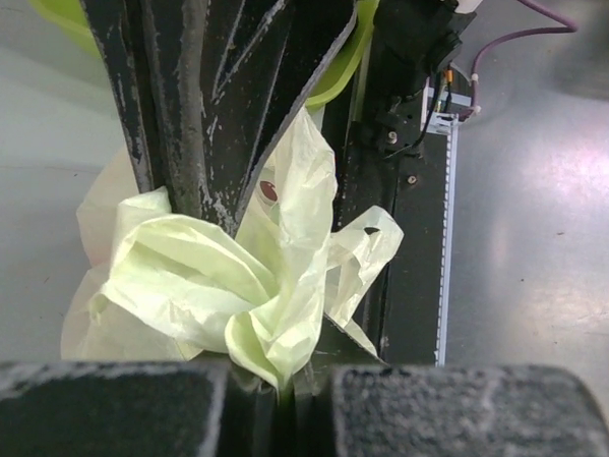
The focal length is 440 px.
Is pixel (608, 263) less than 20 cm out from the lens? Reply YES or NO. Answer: NO
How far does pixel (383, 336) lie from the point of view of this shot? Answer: Approx. 44.5 cm
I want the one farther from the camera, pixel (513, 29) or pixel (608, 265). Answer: Pixel (513, 29)
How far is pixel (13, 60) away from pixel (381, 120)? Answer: Approx. 43.0 cm
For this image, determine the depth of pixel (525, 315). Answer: Approx. 47.6 cm
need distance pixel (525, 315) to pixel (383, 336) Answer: Approx. 16.2 cm
